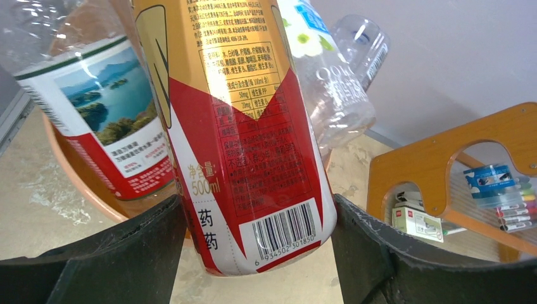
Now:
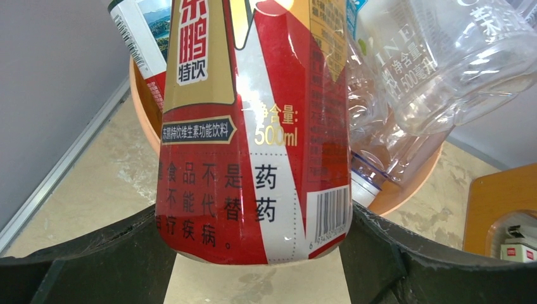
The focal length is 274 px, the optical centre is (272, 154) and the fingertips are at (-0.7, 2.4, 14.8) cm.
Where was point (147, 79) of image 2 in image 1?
[68, 137]
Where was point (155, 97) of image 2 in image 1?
[78, 150]
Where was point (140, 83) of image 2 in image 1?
[58, 136]
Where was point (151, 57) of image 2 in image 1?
[72, 122]
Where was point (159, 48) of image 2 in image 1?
[80, 115]
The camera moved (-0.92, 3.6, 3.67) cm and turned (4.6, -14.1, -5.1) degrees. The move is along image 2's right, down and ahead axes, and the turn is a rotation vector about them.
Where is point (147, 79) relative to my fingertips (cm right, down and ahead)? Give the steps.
Same point in image 1: (68, 137)
Lens distortion: small
With the camera's turn undone = (68, 137) rotated by (-4.6, 14.1, 5.1) degrees = (160, 147)
Disparity in y = 147 - 79 = 68 px
Pixels from centre = 147 - 154 = -7 px
Depth = (focal length × move down - pixels from centre × move ahead) / disparity = (274 × 3.6 - (-7) × 3.67) / 68 = (986.4 - (-25.69)) / 68 = 1012.09 / 68 = 14.9 cm
Right of the camera = (x - centre x) × depth / focal length = (147 - 272) × 14.9 / 274 = -6.8 cm
Down from the camera = (y - centre y) × depth / focal length = (79 - 154) × 14.9 / 274 = -4.1 cm
From the fingertips = (right, down, depth) - fingertips = (-6.8, -4.1, 14.9) - (-0.7, 2.4, 14.8) = (-6.1, -6.5, 0.1) cm
Between the fingers? no
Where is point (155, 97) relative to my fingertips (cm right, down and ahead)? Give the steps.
Same point in image 1: (78, 150)
Lens distortion: small
With the camera's turn undone = (78, 150) rotated by (-4.6, 14.1, 5.1) degrees = (166, 159)
Disparity in y = 159 - 97 = 62 px
Pixels from centre = 159 - 154 = 5 px
Depth = (focal length × move down - pixels from centre × move ahead) / disparity = (274 × 3.6 - 5 × 3.67) / 62 = (986.4 - 18.35) / 62 = 968.05 / 62 = 15.6 cm
Right of the camera = (x - centre x) × depth / focal length = (155 - 272) × 15.6 / 274 = -6.7 cm
Down from the camera = (y - centre y) × depth / focal length = (97 - 154) × 15.6 / 274 = -3.2 cm
From the fingertips = (right, down, depth) - fingertips = (-6.7, -3.2, 15.6) - (-0.7, 2.4, 14.8) = (-6.0, -5.6, 0.8) cm
Between the fingers? no
